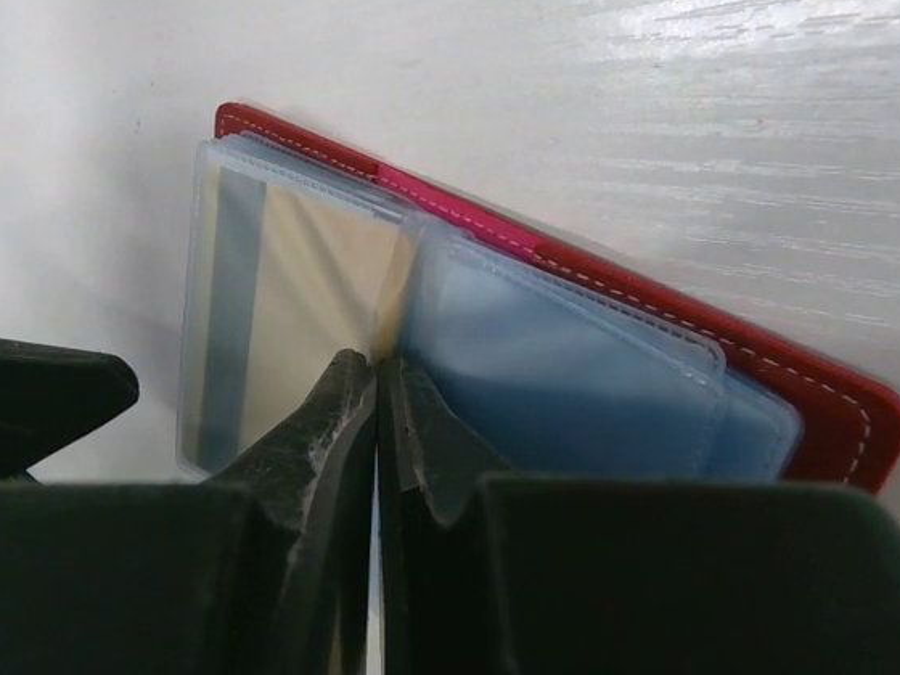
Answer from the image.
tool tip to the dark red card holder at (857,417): 0.09m
